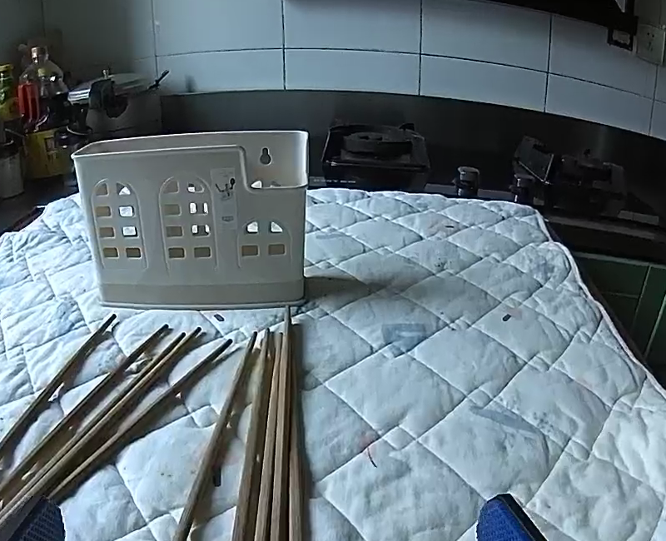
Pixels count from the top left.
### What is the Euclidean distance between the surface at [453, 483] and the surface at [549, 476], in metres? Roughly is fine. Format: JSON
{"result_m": 0.06}

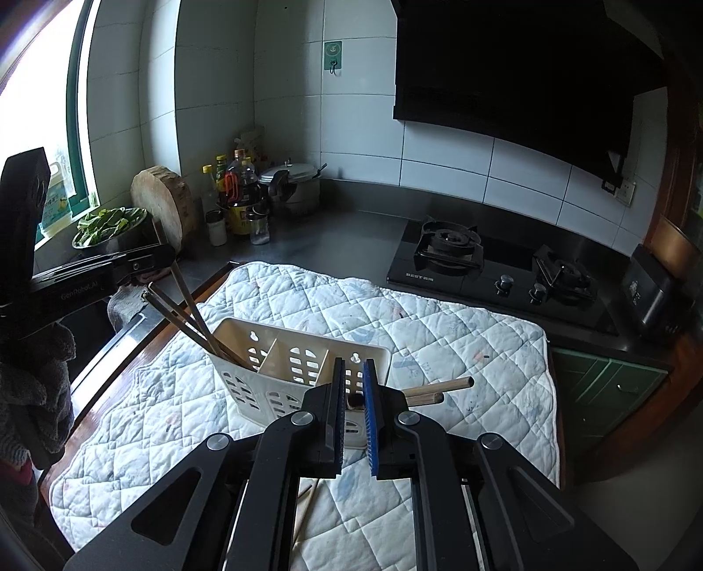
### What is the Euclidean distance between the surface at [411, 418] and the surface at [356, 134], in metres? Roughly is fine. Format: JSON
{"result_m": 1.04}

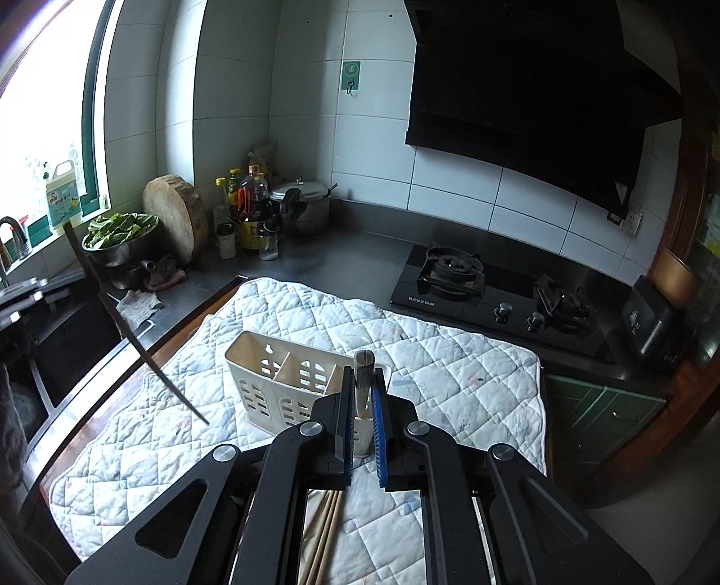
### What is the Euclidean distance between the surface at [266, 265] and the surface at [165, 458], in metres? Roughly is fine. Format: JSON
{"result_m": 0.63}

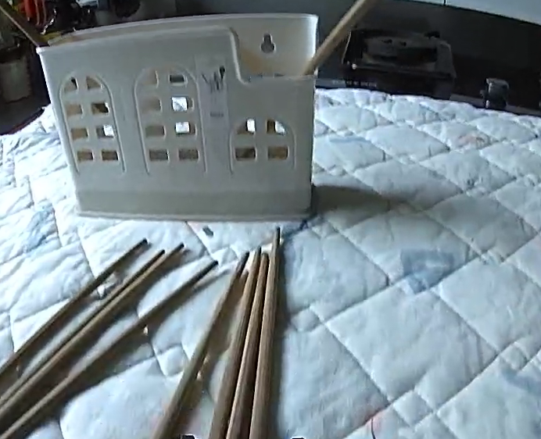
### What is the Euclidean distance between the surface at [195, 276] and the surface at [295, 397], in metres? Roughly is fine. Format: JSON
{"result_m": 0.11}

